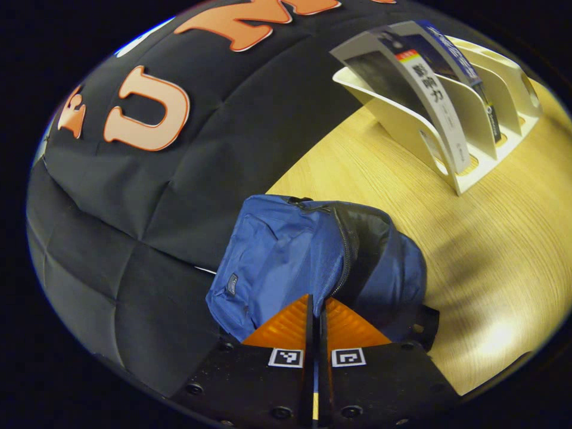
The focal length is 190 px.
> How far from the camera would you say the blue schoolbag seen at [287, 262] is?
28.0 centimeters
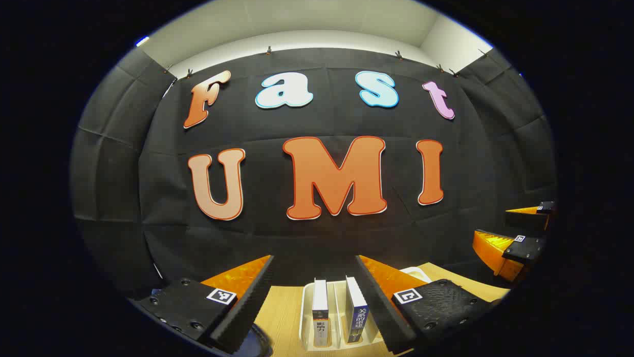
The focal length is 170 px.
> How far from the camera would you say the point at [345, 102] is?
57.7 centimeters
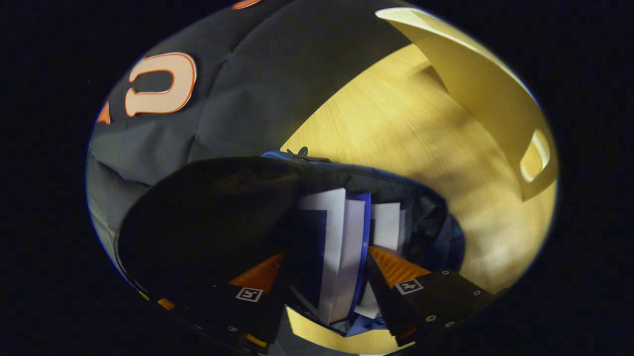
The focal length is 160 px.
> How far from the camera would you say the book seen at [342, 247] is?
10.6 centimeters
